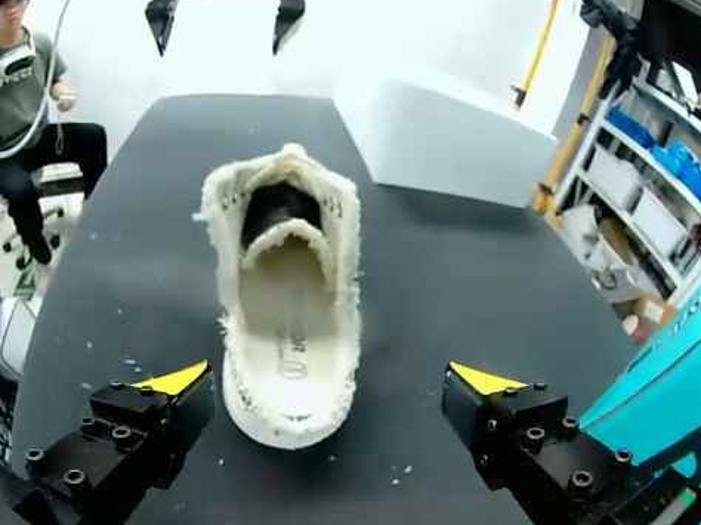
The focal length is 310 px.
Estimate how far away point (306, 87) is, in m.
1.422
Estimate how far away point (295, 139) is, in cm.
45.9
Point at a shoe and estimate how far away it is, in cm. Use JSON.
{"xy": [289, 300], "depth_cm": 19.3}
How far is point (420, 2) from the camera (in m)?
1.139
